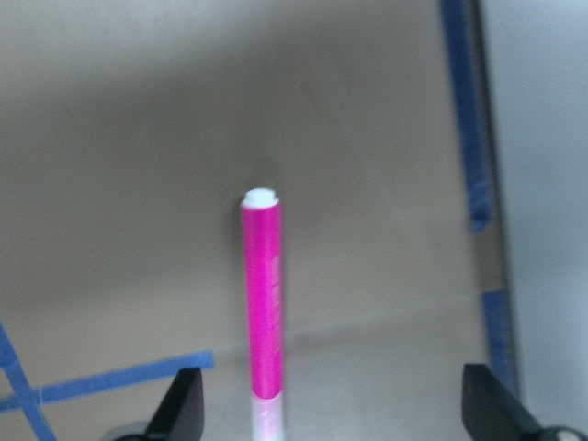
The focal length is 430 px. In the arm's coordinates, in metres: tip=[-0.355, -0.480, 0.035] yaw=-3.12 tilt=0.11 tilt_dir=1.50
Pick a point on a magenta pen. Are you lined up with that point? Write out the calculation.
Magenta pen: at (260, 206)
Where the gripper would land: (323, 319)
Error right in the picture ≈ -0.027 m
Error up in the picture ≈ 0.058 m
Picture right, in the arm's axes = (cos(yaw), sin(yaw)) = (cos(-3.12), sin(-3.12)) = (-1.000, -0.022)
Picture up, in the arm's axes = (-sin(yaw), cos(yaw)) = (0.022, -1.000)
Move = error right × picture right + error up × picture up = -0.027 × (-1.000, -0.022) + 0.058 × (0.022, -1.000) = (0.028, -0.057) m
Goal = tip + move = (-0.355, -0.480) + (0.028, -0.057) = (-0.327, -0.537) m
Distance to move = √(0.028² + (-0.057)²) = 0.064 m
Lined up (within 0.02 m)? 0.064 ≥ 0.02, so no
